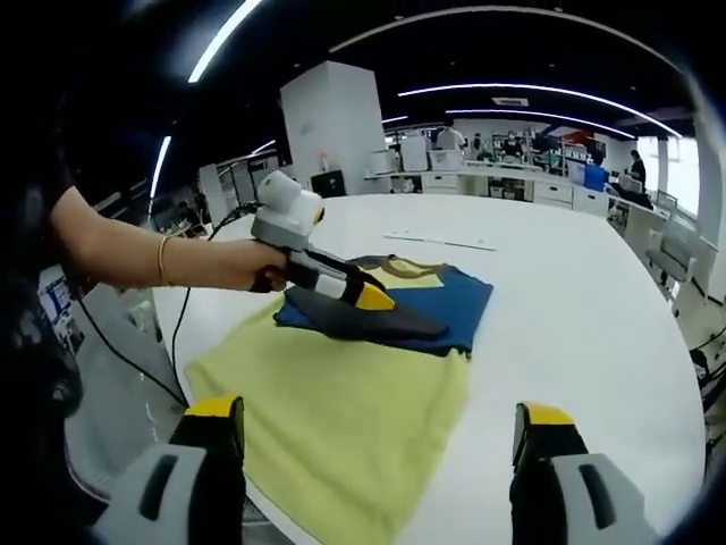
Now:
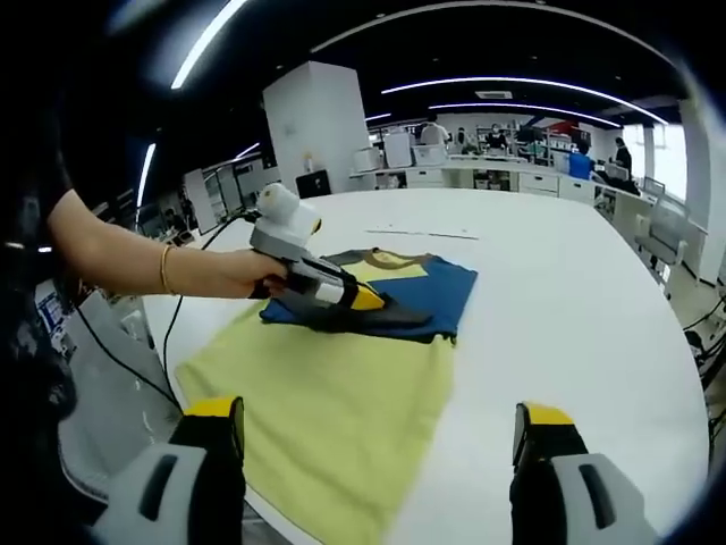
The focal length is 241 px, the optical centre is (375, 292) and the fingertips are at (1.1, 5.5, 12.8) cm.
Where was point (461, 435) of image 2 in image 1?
[471, 447]
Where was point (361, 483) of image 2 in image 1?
[369, 488]
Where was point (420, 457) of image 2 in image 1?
[431, 466]
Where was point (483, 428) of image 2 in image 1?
[493, 441]
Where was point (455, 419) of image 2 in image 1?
[467, 431]
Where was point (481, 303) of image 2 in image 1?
[496, 316]
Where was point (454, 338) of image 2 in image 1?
[469, 353]
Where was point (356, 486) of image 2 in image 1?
[365, 491]
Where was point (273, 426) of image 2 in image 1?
[281, 428]
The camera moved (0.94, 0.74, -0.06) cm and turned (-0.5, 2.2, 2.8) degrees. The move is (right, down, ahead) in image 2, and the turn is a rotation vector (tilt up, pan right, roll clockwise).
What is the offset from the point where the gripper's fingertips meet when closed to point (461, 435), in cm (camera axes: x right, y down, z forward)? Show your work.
Same point in image 1: (471, 447)
Lens distortion: too large to triangulate
Depth by eye: about 16.6 cm
Right of the camera: about 7.2 cm
Down from the camera: about 11.9 cm
From the fingertips = (right, down, depth) - fingertips = (7.2, 11.9, 16.6) - (1.1, 5.5, 12.8) = (6.1, 6.4, 3.8) cm
If I closed now, would that point be between the fingertips? no
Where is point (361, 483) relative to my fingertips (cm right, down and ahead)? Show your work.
Same point in image 1: (369, 488)
Lens distortion: too large to triangulate
Depth by eye: about 14.4 cm
Right of the camera: about -1.1 cm
Down from the camera: about 14.9 cm
From the fingertips = (right, down, depth) - fingertips = (-1.1, 14.9, 14.4) - (1.1, 5.5, 12.8) = (-2.2, 9.4, 1.6) cm
If I closed now, would that point be between the fingertips? no
